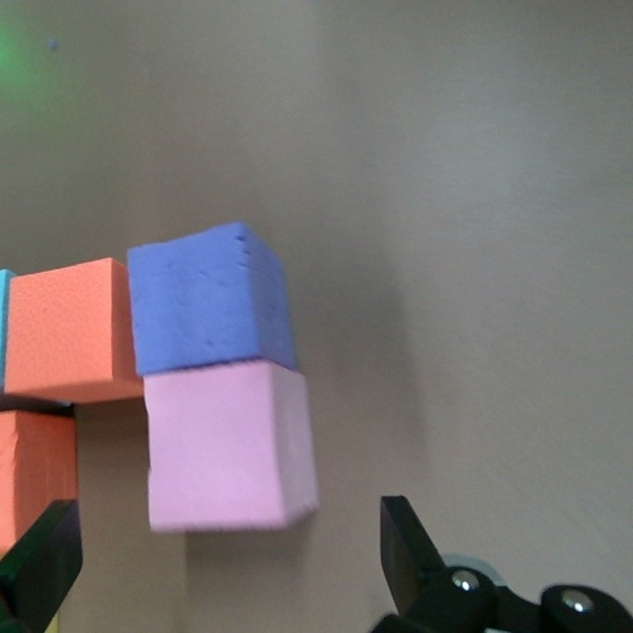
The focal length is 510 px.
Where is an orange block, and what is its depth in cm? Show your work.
Location: (70, 335)
Edges: (8, 342), (130, 326)
Apparent size = √((130 - 8)² + (342 - 326)²) = 123 px
Physical size ≈ 6.3 cm
Distance from the camera = focal length × physical size / apparent size = 510 × 6.3 / 123 = 26.1 cm
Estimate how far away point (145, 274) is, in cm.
23.9
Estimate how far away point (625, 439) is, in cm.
21.3
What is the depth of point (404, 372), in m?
0.25
